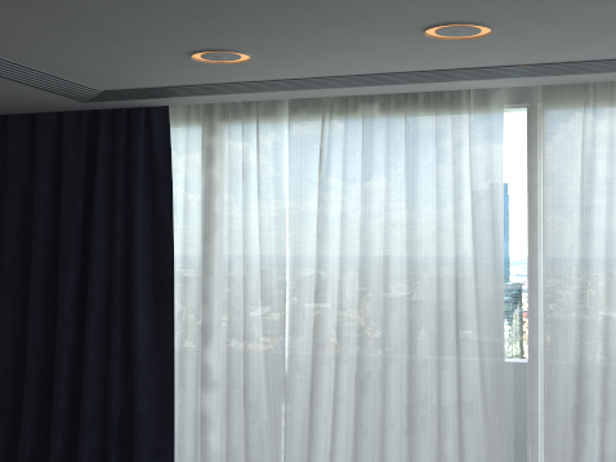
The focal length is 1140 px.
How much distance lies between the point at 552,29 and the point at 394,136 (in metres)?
1.58

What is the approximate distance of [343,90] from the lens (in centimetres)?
549

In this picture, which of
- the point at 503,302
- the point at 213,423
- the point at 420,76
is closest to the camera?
the point at 420,76

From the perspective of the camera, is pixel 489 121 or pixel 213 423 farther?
pixel 213 423

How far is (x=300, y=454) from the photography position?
18.9 feet

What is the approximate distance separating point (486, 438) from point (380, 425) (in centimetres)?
52

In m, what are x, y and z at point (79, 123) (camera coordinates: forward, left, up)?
(6.19, 1.26, 0.59)

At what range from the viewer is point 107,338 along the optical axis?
6067mm

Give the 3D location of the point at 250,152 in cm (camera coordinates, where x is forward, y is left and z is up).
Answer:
(588, 30, 40)

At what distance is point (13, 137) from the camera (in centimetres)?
631

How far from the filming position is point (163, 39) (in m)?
4.39

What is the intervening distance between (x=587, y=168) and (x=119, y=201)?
2436 millimetres

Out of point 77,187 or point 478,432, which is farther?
point 77,187

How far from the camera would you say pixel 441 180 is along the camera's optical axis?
5.55 m

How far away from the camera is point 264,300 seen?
5.82 m

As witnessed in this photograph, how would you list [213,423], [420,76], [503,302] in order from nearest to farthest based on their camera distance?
1. [420,76]
2. [503,302]
3. [213,423]

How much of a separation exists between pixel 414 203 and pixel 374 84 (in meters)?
0.64

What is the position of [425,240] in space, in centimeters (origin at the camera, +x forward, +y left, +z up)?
(560, -58, -5)

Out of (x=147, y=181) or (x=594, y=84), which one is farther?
(x=147, y=181)

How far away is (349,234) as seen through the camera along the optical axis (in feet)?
18.8

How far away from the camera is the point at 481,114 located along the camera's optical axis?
5.51 m

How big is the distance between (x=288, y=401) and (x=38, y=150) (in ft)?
6.45

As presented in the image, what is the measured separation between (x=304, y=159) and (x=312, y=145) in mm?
83
